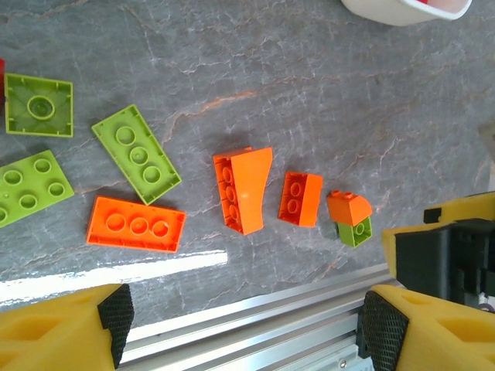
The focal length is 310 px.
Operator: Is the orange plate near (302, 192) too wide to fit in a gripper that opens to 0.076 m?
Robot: no
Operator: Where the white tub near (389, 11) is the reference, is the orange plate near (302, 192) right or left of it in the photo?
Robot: left
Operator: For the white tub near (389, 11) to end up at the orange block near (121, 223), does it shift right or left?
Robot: left
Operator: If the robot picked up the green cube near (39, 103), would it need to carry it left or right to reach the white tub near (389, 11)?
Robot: right
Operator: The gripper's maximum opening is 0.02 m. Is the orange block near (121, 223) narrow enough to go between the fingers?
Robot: no
